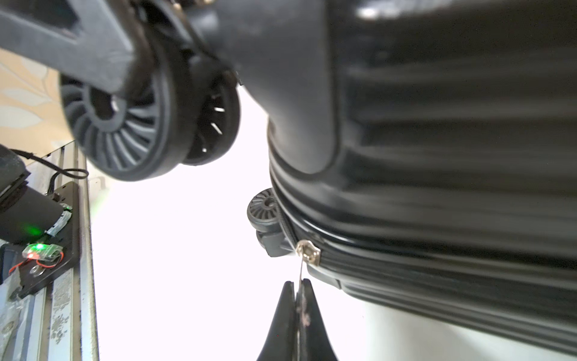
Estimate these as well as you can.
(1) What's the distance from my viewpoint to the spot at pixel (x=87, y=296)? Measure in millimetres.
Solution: 234
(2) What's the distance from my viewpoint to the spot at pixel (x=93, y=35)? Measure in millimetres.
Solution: 63
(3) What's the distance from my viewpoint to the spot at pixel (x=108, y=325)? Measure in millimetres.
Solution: 208
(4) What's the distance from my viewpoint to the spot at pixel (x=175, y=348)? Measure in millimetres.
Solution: 181
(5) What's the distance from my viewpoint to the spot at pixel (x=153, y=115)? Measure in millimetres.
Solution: 72
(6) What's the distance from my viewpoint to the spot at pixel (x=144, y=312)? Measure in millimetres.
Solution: 208
